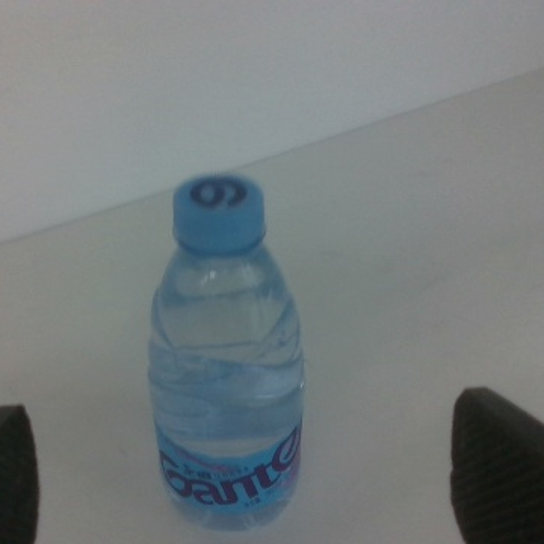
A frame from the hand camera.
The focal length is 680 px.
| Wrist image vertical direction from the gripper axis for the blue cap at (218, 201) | Up |
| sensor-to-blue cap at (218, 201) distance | 210 mm |
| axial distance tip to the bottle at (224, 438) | 111 mm |
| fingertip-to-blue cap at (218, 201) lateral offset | Left by 6 mm |
